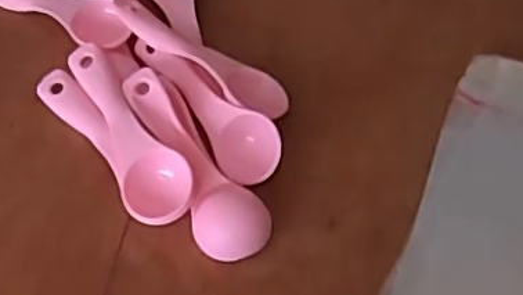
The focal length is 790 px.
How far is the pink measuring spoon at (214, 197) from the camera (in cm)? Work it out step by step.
Opposite edges: (123, 81), (256, 253)
Real span parallel to the image plane ~ 11.3 cm
Span in pixels = sqrt((256 - 123)**2 + (253 - 81)**2) = 217 px
Distance = focal length * real span / span in pixels = 790 * 11.3 / 217 = 41.1 cm
